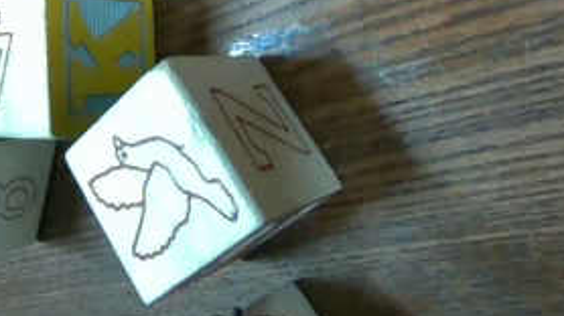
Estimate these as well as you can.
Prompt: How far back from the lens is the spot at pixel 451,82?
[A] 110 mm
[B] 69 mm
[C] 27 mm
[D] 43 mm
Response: A

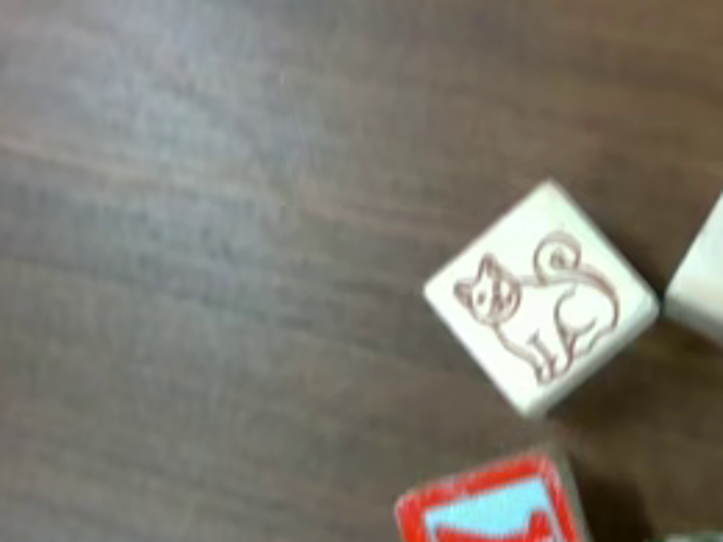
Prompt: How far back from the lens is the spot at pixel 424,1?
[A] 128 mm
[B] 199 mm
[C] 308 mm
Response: B

